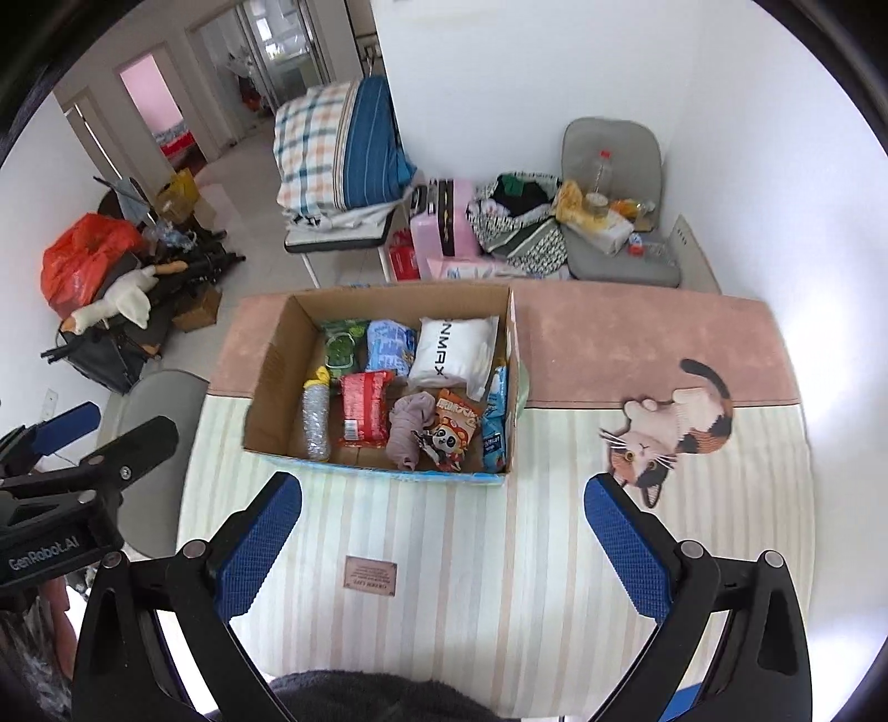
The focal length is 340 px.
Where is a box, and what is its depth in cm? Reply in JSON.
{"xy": [272, 427], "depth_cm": 44.2}
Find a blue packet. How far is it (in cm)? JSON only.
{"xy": [389, 342], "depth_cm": 49.7}
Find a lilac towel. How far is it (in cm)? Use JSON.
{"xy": [411, 415], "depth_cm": 44.4}
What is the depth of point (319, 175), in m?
1.002
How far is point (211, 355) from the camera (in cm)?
151.9
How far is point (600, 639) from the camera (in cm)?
31.7
